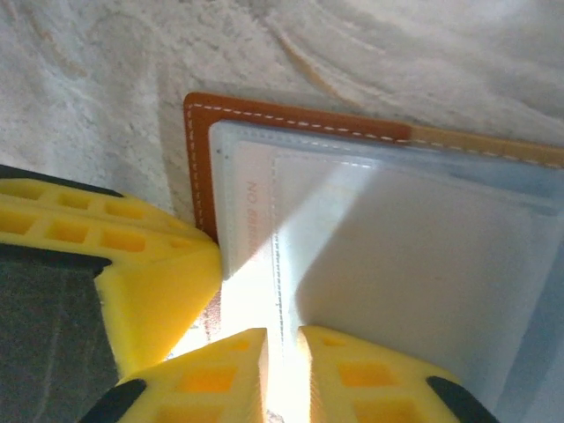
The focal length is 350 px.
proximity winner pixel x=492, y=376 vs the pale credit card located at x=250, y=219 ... pixel x=492, y=376
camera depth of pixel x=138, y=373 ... 6.8 cm
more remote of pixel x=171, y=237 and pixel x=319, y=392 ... pixel x=171, y=237
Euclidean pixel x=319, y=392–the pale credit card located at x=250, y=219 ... 4.5 cm
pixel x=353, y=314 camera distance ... 8.2 cm
